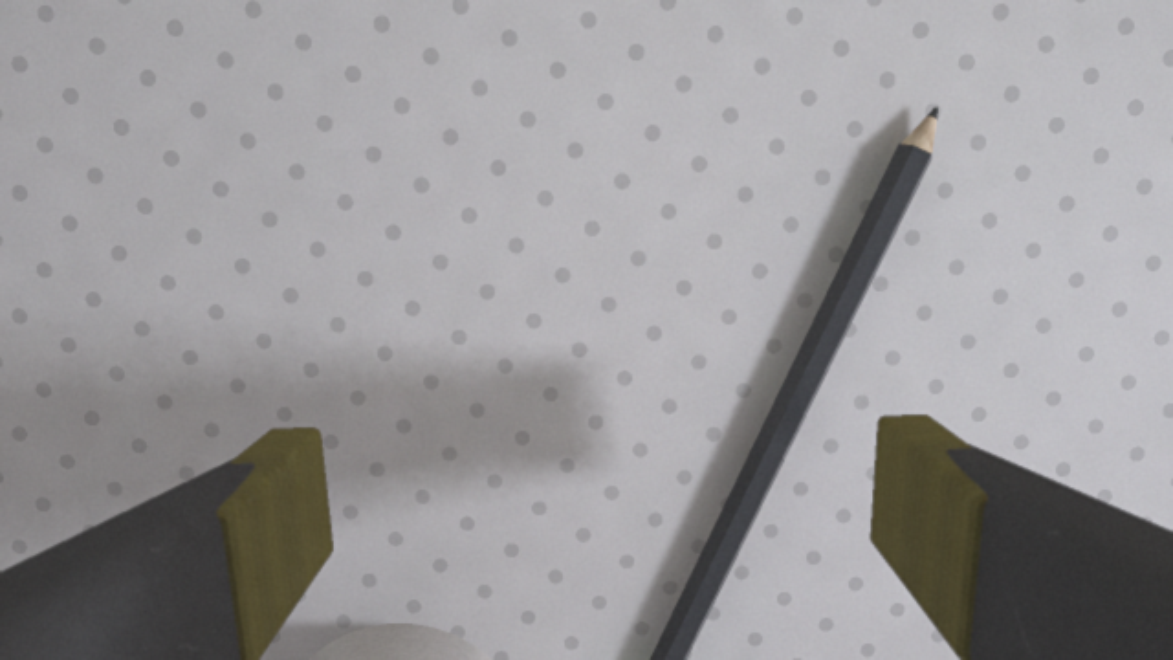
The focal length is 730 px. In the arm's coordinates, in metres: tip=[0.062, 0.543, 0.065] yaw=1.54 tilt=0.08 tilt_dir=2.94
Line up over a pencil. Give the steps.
Pencil: pixel (800, 389)
Going straight down, the gripper lands at: (595, 420)
Offset right in the image ≈ 0.040 m
Offset up in the image ≈ 0.007 m
Image right, in the arm's axes = (cos(yaw), sin(yaw)) = (cos(1.54), sin(1.54)) = (0.031, 1.000)
Image up, in the arm's axes = (-sin(yaw), cos(yaw)) = (-1.000, 0.031)
Move = offset right × image right + offset up × image up = 0.040 × (0.031, 1.000) + 0.007 × (-1.000, 0.031) = (-0.006, 0.040) m
Goal = tip + move = (0.062, 0.543) + (-0.006, 0.040) = (0.056, 0.583) m
Length of the move = √((-0.006)² + 0.040²) = 0.040 m
Already lined up (within 0.02 m)? 0.040 ≥ 0.02, so no
